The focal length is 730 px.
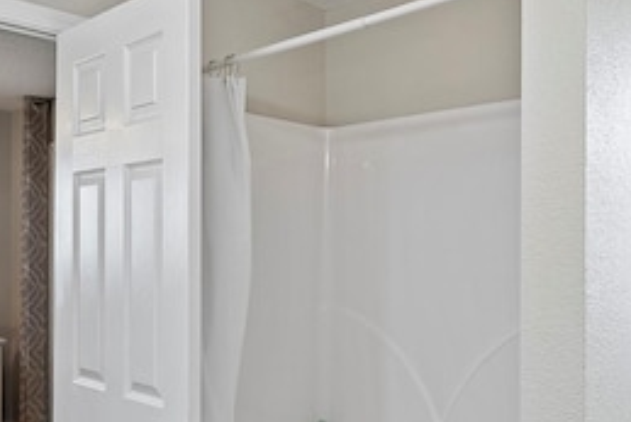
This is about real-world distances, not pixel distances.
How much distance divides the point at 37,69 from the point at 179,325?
3.22m

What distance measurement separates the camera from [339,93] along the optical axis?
9.74ft

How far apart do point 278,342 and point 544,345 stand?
5.29ft

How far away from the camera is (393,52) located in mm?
2749

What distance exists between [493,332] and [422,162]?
649 millimetres

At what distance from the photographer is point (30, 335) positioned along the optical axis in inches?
201

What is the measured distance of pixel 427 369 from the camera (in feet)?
8.26

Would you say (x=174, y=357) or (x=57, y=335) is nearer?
(x=174, y=357)

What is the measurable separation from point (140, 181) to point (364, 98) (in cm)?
112

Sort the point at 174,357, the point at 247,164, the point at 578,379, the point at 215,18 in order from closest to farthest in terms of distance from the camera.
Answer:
1. the point at 578,379
2. the point at 174,357
3. the point at 247,164
4. the point at 215,18

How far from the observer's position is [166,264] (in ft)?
6.23

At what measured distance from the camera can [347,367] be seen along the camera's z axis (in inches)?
110

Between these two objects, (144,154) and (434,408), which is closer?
(144,154)

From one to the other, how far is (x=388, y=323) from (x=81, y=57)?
4.36 feet

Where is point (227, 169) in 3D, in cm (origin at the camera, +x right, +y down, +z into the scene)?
(-25, -12, 222)

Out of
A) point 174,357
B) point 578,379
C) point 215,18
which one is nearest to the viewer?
point 578,379

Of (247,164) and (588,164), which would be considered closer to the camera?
(588,164)

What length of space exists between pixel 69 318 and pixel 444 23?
1561mm

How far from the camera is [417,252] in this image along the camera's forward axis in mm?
2571

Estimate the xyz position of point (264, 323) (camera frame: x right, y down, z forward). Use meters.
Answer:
(-0.18, 0.41, 2.69)

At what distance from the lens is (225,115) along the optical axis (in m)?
2.25

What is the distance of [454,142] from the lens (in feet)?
8.10

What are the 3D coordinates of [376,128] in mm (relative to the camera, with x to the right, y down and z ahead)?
(237, -303, 2739)
